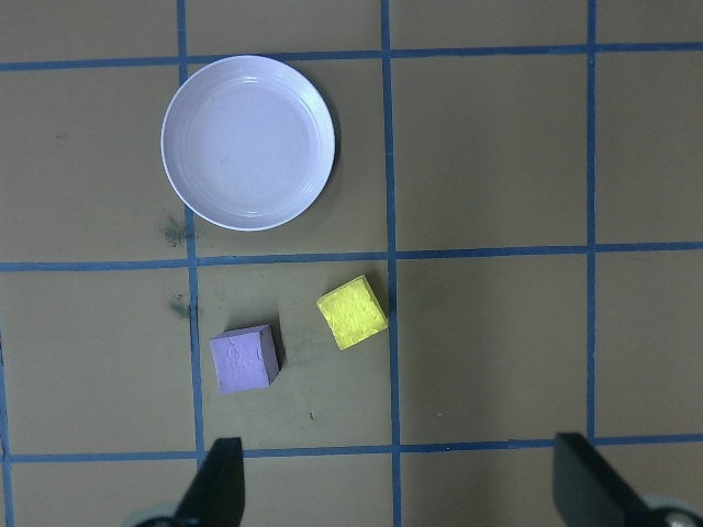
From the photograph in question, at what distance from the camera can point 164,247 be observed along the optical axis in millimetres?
614

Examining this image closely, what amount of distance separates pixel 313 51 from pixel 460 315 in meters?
0.363

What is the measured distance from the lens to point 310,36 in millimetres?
602

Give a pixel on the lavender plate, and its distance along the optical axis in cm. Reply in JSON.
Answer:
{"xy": [247, 143], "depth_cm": 60.4}

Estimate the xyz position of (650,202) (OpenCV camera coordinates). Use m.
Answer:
(0.354, -0.070, 0.612)

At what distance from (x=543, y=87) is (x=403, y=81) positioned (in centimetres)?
16.7

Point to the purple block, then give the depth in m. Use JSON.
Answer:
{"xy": [243, 360], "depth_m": 0.559}

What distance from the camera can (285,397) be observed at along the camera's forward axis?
2.044 ft

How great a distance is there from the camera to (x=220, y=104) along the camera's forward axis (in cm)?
60.1

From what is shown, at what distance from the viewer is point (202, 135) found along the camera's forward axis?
60.2 centimetres

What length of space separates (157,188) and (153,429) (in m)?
0.296

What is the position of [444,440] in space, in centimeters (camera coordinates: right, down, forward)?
(10.7, 22.2, 62.6)

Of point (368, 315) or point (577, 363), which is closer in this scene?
point (368, 315)

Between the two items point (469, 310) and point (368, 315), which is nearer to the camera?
point (368, 315)

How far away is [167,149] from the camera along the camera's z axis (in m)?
0.585

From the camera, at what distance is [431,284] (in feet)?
2.024

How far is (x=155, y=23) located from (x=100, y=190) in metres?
0.209

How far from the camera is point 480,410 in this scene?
0.624 m

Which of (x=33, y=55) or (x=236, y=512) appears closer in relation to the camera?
(x=236, y=512)
